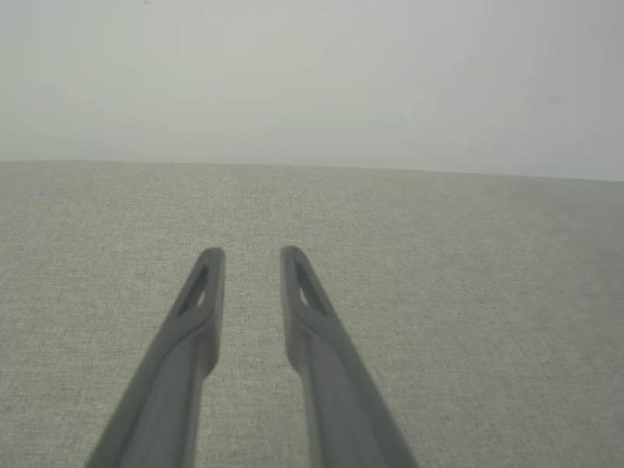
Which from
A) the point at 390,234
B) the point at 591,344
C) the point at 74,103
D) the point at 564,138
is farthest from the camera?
the point at 564,138

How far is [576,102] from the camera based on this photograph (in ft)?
2.20

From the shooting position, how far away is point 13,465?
15.6 centimetres

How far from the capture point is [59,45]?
49.4cm

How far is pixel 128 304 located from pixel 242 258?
0.09 m

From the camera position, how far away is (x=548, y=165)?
28.88 inches

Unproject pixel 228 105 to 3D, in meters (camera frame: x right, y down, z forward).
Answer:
(-0.130, -0.200, 0.580)

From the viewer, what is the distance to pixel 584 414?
0.23 meters

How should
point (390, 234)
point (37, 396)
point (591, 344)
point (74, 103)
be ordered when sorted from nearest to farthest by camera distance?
point (37, 396) → point (591, 344) → point (390, 234) → point (74, 103)

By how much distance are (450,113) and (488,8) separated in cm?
15.3

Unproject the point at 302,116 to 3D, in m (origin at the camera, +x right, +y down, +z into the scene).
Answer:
(-0.016, -0.188, 0.609)

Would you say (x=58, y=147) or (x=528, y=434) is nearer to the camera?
(x=528, y=434)

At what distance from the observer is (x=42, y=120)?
1.796 feet

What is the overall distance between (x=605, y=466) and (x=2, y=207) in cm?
47.1

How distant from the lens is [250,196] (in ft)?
1.26

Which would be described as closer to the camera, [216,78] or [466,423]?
[466,423]

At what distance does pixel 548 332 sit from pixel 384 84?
1.455ft

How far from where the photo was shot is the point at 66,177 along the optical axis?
0.39 meters

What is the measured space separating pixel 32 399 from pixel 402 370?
0.666 ft

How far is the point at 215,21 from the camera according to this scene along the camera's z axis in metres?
0.51

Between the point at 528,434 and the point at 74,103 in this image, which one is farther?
the point at 74,103

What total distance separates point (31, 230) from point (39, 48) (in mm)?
364

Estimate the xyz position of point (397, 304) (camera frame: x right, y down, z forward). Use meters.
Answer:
(0.058, 0.048, 0.276)
